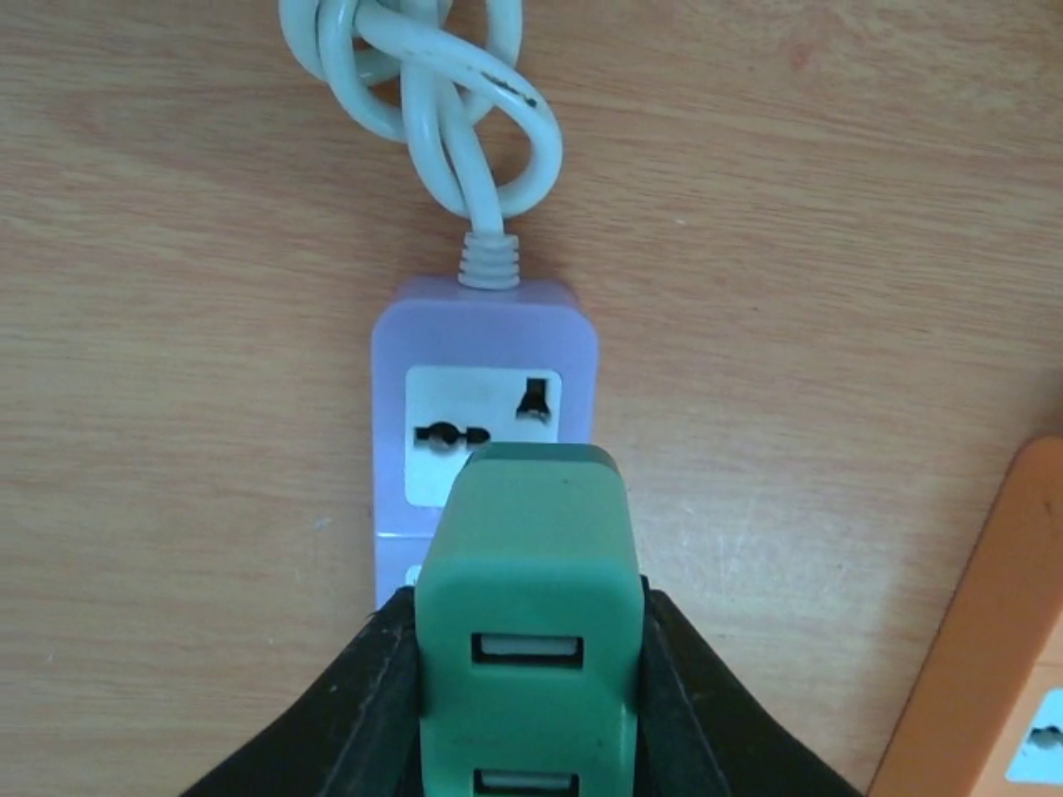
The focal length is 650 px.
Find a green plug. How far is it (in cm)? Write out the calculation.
Location: (529, 588)
Edge pixels: (417, 620), (641, 620)
Span in the image = 641 - 417 = 224 px
Actual span ≈ 2.6 cm
Depth = focal length × actual span / span in the image = 650 × 2.6 / 224 = 7.5 cm
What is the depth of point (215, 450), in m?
0.174
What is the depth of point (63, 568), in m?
0.182
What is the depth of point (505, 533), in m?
0.079
